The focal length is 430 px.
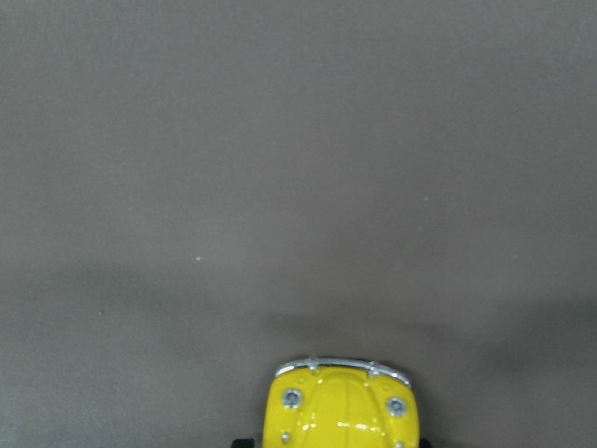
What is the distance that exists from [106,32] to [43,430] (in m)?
0.142

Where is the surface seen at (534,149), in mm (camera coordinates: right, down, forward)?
(73, -23, 133)

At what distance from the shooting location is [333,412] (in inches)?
5.26

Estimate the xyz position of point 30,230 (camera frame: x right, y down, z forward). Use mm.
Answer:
(-87, 1, 140)

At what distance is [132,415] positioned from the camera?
0.518 ft

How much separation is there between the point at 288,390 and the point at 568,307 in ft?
0.322

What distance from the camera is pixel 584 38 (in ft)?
0.410

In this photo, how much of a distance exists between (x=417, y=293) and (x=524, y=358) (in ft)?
0.152

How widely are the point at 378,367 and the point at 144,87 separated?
11.6cm

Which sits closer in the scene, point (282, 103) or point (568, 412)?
point (282, 103)

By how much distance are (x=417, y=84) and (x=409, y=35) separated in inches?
0.55

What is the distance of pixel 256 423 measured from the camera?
0.520ft

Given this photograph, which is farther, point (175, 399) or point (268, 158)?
point (175, 399)

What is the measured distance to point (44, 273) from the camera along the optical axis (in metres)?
0.144

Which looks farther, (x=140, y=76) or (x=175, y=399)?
(x=175, y=399)

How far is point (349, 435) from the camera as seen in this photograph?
13.0cm

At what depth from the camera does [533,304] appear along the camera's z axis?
0.146 meters

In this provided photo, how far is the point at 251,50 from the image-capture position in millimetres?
126

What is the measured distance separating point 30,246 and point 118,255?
0.029 metres

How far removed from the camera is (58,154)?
13.4cm

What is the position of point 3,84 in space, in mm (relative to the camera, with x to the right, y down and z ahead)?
(-89, -42, 129)
